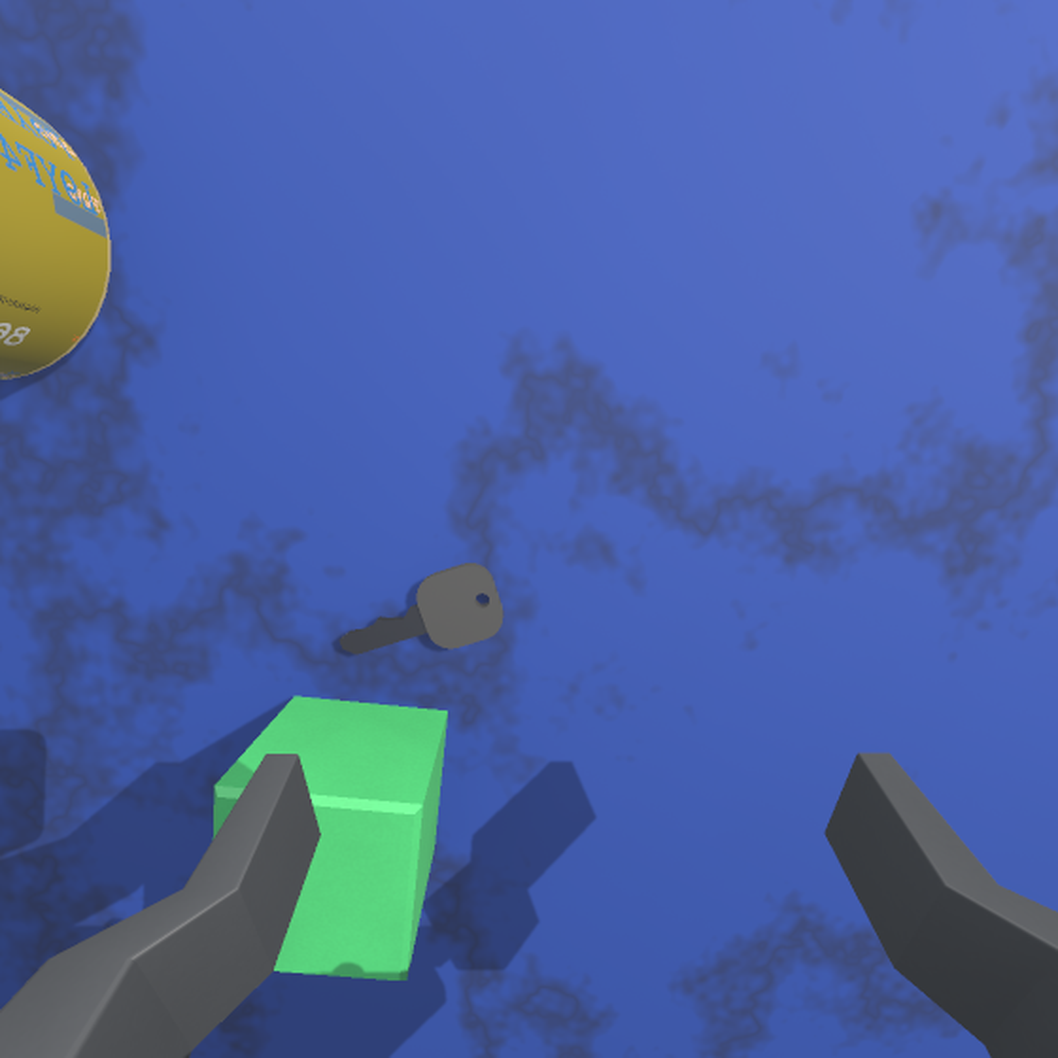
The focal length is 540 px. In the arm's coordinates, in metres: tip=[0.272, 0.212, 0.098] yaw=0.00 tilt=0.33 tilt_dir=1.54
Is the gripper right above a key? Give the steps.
Key: pixel (439, 613)
Going straight down, the gripper lands at: (557, 681)
Offset right in the image ≈ -0.032 m
Offset up in the image ≈ 0.021 m
Image right, in the arm's axes = (cos(yaw), sin(yaw)) = (cos(0.00), sin(0.00)) = (1.000, 0.000)
Image up, in the arm's axes = (-sin(yaw), cos(yaw)) = (0.000, 1.000)
Move = offset right × image right + offset up × image up = -0.032 × (1.000, 0.000) + 0.021 × (0.000, 1.000) = (-0.032, 0.021) m
Goal = tip + move = (0.272, 0.212) + (-0.032, 0.021) = (0.240, 0.233) m
Length of the move = √((-0.032)² + 0.021²) = 0.038 m
Lined up (within 0.02 m)? 0.038 ≥ 0.02, so no
